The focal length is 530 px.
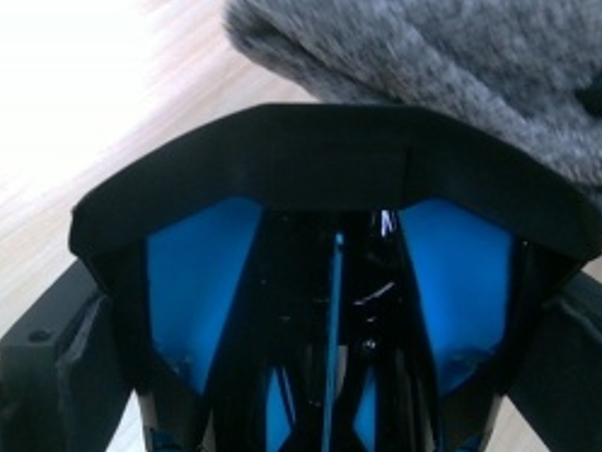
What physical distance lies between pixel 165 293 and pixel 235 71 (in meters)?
0.250

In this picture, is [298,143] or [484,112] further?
[484,112]

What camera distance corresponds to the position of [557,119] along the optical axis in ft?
0.493

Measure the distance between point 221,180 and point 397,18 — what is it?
9.9 cm

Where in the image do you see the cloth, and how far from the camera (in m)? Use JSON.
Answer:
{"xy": [496, 61], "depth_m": 0.147}

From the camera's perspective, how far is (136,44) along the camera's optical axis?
0.311 meters

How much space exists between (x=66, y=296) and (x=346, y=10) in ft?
0.355

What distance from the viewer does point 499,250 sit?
74 millimetres

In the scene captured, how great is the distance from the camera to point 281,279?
0.078 meters

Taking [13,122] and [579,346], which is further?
[13,122]

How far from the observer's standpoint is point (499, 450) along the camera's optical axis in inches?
8.12

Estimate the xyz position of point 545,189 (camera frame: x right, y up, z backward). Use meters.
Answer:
(0.030, 0.004, -0.068)

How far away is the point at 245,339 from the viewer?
7.9 cm

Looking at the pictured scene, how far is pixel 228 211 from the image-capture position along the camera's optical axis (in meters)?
0.074

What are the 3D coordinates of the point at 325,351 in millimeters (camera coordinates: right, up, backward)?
(3, -19, -79)

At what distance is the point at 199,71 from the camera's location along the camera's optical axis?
0.302 meters

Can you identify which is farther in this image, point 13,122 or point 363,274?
point 13,122

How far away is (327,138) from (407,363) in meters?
0.037
